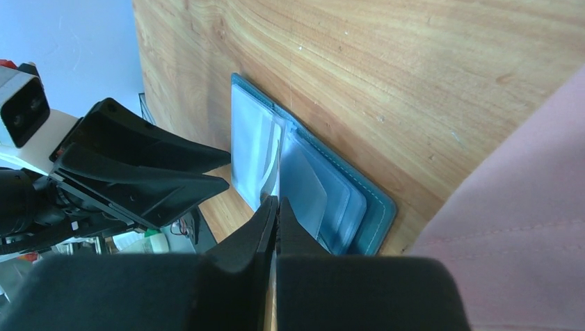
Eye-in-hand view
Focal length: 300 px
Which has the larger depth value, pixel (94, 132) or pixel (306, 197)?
pixel (94, 132)

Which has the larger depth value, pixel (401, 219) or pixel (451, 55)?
pixel (401, 219)

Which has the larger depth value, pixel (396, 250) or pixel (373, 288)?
pixel (396, 250)

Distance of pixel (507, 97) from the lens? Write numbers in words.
nine centimetres

